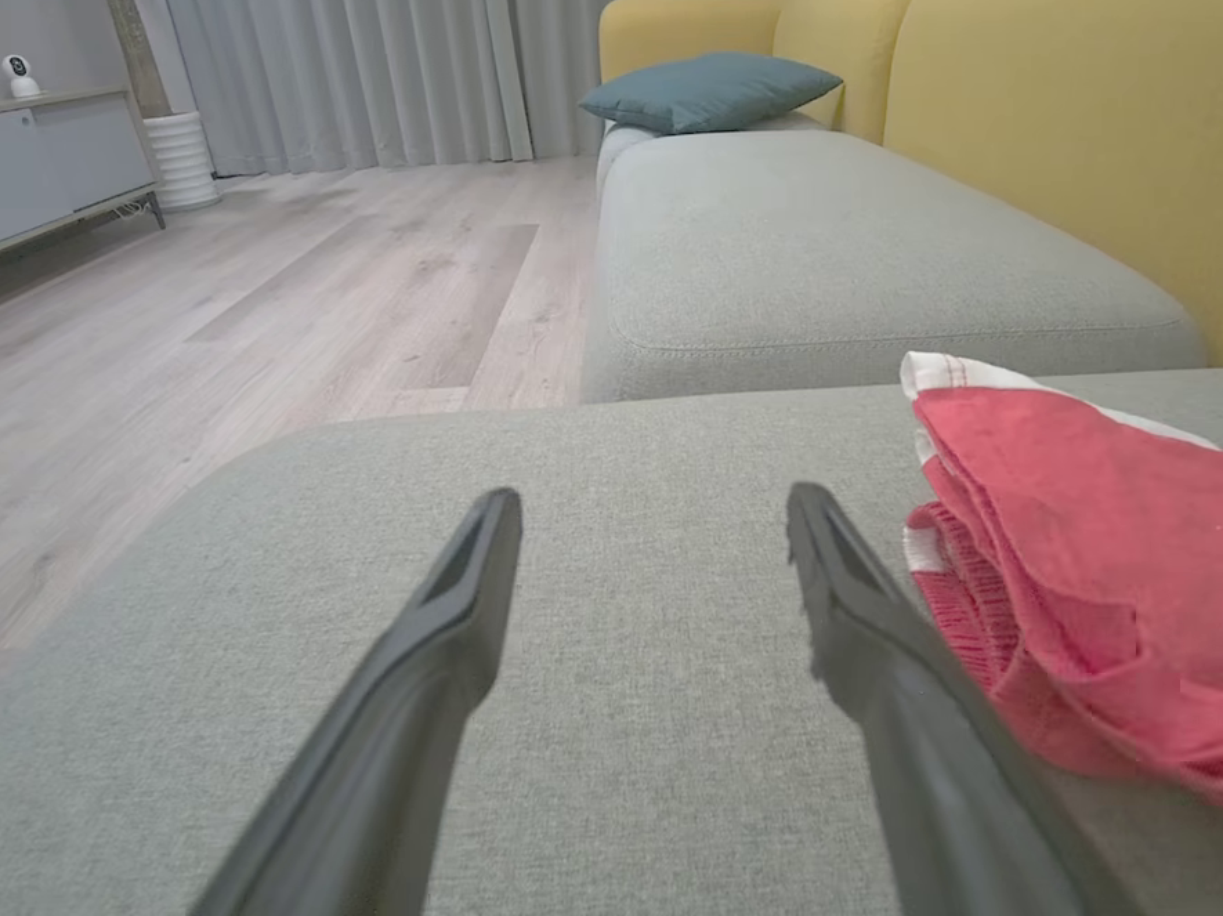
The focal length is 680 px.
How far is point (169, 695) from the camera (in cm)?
24.0
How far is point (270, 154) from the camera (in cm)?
341.0
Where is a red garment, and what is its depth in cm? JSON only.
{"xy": [1143, 579], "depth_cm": 17.6}
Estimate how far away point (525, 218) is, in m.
2.380
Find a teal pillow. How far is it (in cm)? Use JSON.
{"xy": [713, 91], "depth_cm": 151.0}
